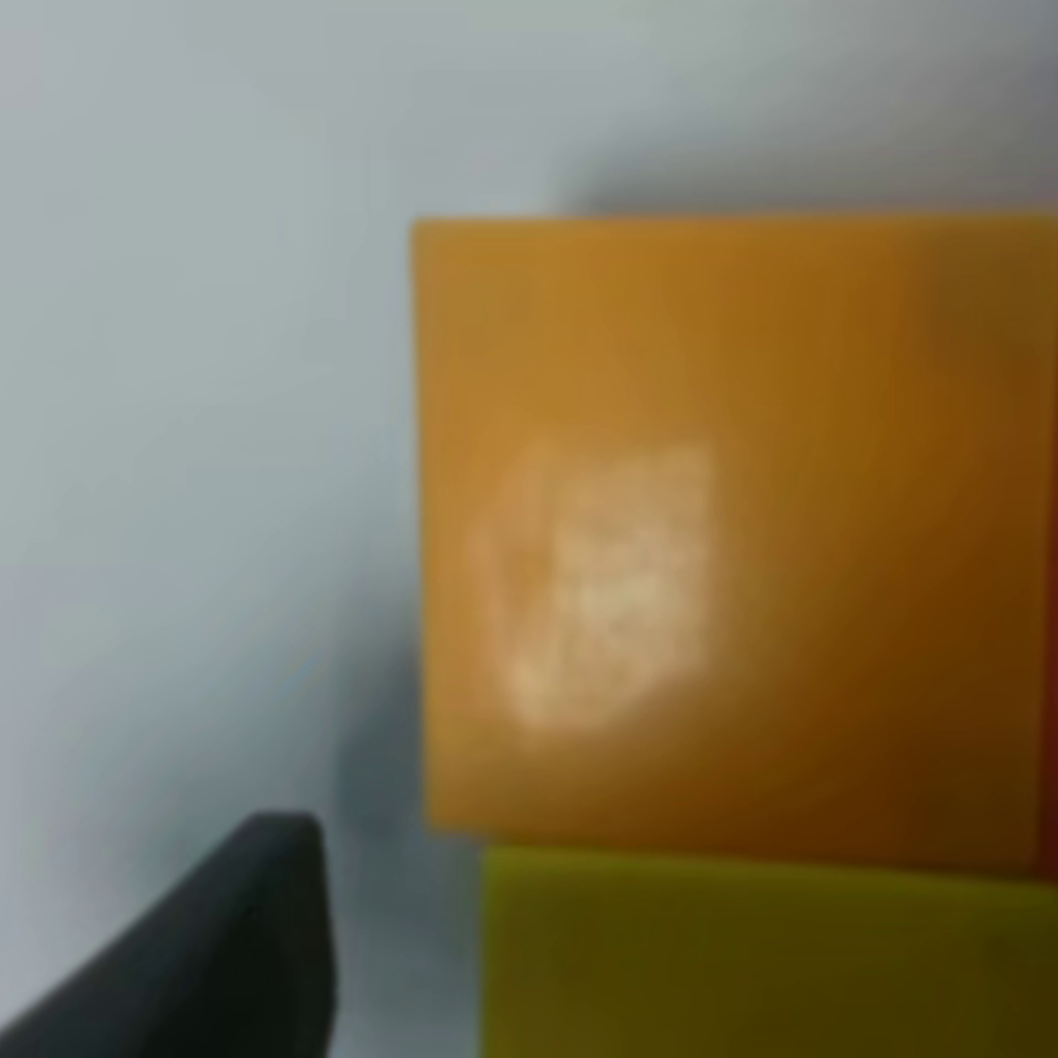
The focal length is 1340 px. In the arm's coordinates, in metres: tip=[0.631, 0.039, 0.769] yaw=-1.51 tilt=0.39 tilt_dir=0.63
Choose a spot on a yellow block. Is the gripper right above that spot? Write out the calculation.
Yellow block: pixel (787, 962)
Going straight down, the gripper lands at: (640, 864)
Gap right in the image: about 0.014 m
Gap up in the image: about 0.001 m
Image right, in the arm's axes = (cos(yaw), sin(yaw)) = (cos(-1.51), sin(-1.51)) = (0.061, -0.998)
Image up, in the arm's axes = (-sin(yaw), cos(yaw)) = (0.998, 0.061)
Move = gap right * image right + gap up * image up = 0.014 * (0.061, -0.998) + 0.001 * (0.998, 0.061) = (0.002, -0.014) m
Target = tip + move = (0.631, 0.039) + (0.002, -0.014) = (0.633, 0.025) m
Distance to move = sqrt(0.002^2 + (-0.014)^2) = 0.014 m
Lined up (within 0.02 m)? 0.014 < 0.02, so yes
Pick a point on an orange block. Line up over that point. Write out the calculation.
Orange block: pixel (741, 532)
Going straight down, the gripper lands at: (640, 864)
Gap right in the image: about 0.011 m
Gap up in the image: about 0.032 m
Image right, in the arm's axes = (cos(yaw), sin(yaw)) = (cos(-1.51), sin(-1.51)) = (0.061, -0.998)
Image up, in the arm's axes = (-sin(yaw), cos(yaw)) = (0.998, 0.061)
Move = gap right * image right + gap up * image up = 0.011 * (0.061, -0.998) + 0.032 * (0.998, 0.061) = (0.033, -0.009) m
Target = tip + move = (0.631, 0.039) + (0.033, -0.009) = (0.664, 0.030) m
Distance to move = sqrt(0.033^2 + (-0.009)^2) = 0.034 m
Lined up to begin with (within 0.02 m)? 0.034 >= 0.02, so no
